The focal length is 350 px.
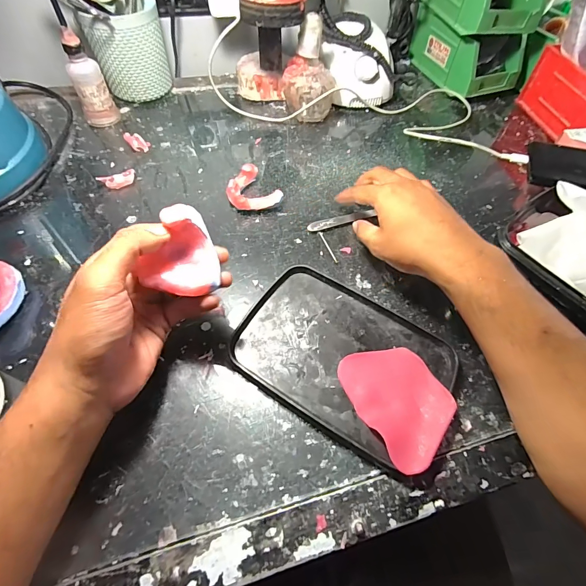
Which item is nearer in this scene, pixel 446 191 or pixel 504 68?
pixel 446 191

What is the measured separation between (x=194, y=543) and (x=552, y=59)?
69.8cm

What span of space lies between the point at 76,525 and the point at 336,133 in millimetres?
553

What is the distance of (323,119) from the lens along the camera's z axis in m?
0.498

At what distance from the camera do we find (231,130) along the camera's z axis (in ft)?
1.577

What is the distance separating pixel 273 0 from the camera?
0.380m

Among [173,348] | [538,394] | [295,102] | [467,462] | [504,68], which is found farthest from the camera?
[504,68]

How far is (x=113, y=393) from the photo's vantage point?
236 millimetres

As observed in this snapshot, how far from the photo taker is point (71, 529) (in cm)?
24.8

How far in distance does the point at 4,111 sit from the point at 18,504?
38.6 cm

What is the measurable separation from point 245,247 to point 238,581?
0.270m

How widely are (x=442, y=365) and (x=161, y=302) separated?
241 mm

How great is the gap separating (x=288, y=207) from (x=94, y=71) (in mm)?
291

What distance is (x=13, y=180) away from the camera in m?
0.388

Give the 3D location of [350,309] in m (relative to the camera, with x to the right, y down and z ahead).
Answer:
(0.055, 0.015, 0.332)

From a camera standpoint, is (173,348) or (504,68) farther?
(504,68)

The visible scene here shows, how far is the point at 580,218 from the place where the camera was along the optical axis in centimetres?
28.8

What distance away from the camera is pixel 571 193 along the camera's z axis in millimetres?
299

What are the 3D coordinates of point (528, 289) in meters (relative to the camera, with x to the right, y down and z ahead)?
(0.178, -0.003, 0.255)

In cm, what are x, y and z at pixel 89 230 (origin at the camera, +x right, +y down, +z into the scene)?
(-21.3, -6.7, 38.3)

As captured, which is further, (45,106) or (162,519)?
(45,106)

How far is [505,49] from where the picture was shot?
51.5 cm

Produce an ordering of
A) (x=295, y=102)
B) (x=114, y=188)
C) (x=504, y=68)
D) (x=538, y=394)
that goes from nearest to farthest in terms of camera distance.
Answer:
(x=538, y=394) < (x=114, y=188) < (x=295, y=102) < (x=504, y=68)
